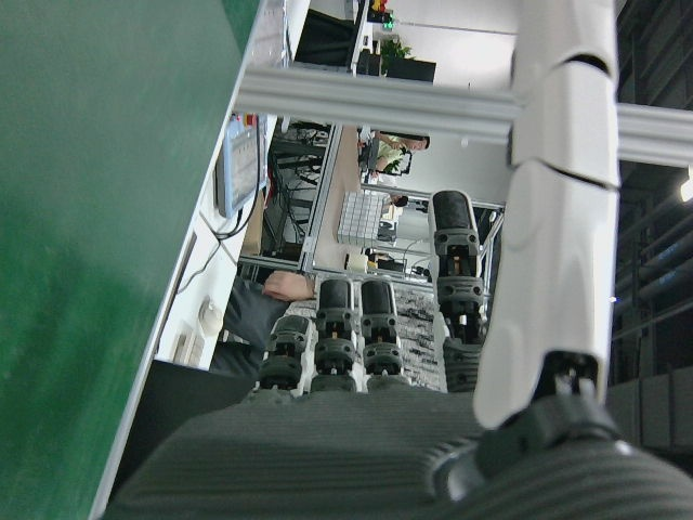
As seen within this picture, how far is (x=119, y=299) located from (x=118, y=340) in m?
0.03

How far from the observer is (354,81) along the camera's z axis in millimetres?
642

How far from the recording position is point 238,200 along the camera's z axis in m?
1.26

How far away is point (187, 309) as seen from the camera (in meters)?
1.11

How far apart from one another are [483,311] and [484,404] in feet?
0.33

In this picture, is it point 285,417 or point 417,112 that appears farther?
point 417,112

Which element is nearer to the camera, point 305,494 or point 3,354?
point 305,494

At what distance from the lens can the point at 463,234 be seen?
19.8cm

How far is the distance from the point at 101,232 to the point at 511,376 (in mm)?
230

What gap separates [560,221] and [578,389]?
29 millimetres

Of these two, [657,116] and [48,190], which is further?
[657,116]

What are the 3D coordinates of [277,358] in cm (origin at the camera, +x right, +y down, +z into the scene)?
(-3.2, 4.3, 23.0)

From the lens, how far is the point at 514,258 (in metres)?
0.09

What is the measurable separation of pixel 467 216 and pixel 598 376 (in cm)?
13.1

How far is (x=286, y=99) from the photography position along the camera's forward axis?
2.182 feet

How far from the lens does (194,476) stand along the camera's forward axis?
0.08 metres

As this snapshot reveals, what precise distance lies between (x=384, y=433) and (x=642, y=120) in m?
0.57

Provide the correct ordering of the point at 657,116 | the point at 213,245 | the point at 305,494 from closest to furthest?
the point at 305,494, the point at 657,116, the point at 213,245

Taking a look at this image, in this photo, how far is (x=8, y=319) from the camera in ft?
0.66

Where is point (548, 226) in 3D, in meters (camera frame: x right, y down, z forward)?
(0.036, -0.007, 0.089)

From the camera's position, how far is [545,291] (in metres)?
0.09

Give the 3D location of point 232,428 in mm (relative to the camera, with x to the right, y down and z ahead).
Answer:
(-21, 29, 89)

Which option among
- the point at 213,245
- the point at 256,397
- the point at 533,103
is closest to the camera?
the point at 533,103
